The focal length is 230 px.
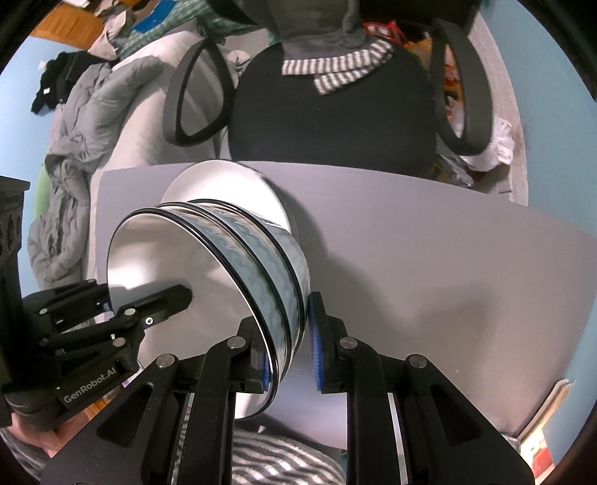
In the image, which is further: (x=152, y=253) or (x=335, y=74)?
(x=335, y=74)

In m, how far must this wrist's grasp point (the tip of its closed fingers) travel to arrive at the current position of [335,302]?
0.095

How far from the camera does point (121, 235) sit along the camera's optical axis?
93 mm

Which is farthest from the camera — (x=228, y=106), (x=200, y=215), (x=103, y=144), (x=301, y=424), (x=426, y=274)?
(x=103, y=144)

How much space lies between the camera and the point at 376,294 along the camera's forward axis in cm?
19.7

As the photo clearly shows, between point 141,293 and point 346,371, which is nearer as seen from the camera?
point 346,371

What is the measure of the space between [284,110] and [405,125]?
0.802 ft

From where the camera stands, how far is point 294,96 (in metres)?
0.415

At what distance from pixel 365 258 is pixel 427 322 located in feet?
0.295

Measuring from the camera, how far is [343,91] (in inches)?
14.94

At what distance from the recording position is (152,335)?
0.397ft

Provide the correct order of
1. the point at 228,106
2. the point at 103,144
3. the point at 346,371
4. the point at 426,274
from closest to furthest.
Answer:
the point at 346,371 < the point at 426,274 < the point at 228,106 < the point at 103,144

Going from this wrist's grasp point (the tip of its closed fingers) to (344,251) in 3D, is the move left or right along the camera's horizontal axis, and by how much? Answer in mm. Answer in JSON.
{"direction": "right", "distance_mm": 51}

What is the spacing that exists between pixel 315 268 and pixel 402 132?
31.7 cm

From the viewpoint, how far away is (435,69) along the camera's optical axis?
26.7 cm

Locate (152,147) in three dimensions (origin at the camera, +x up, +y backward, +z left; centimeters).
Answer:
(32.5, -65.8, 46.4)

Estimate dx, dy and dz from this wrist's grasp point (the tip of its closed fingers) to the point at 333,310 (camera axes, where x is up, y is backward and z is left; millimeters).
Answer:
(-30, -82, -43)

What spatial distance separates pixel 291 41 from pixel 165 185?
1.379 feet

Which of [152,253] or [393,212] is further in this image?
[393,212]

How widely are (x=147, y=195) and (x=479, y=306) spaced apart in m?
0.430

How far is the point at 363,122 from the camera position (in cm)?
37.5

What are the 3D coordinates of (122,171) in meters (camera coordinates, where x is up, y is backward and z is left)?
(0.122, -0.317, 0.288)

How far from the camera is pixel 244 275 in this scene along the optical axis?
7.9 cm

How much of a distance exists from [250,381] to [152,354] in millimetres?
92

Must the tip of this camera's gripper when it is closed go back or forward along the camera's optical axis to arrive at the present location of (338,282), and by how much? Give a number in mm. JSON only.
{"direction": "forward", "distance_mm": 79}

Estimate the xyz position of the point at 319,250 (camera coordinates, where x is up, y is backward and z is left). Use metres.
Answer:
(-0.008, -0.212, -0.030)

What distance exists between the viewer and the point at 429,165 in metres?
0.345
